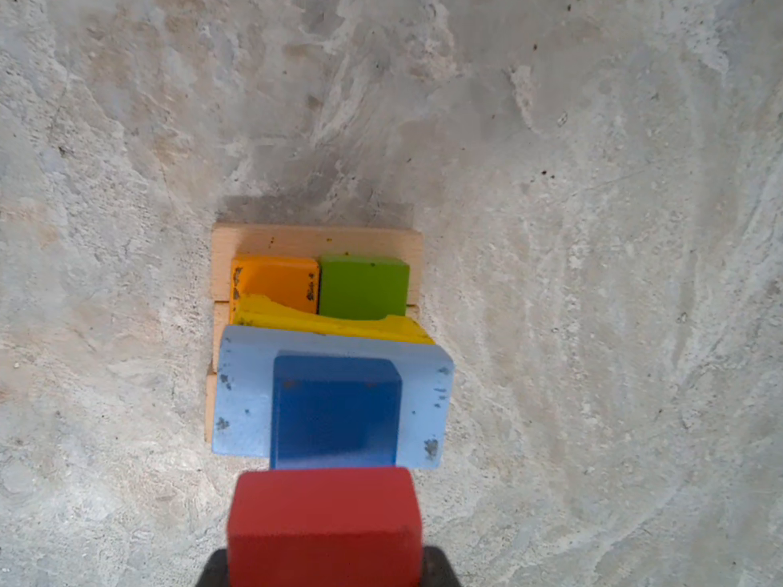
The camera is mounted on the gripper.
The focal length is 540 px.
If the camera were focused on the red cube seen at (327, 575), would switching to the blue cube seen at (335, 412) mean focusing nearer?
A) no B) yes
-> A) no
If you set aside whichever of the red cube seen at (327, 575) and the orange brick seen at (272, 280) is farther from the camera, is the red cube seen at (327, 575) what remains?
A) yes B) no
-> A) yes
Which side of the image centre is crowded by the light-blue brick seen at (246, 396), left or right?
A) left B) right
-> A) left
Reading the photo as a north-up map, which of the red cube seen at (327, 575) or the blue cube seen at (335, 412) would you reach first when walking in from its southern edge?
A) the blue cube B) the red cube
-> B) the red cube
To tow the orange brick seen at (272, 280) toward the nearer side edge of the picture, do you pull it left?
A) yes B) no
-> A) yes
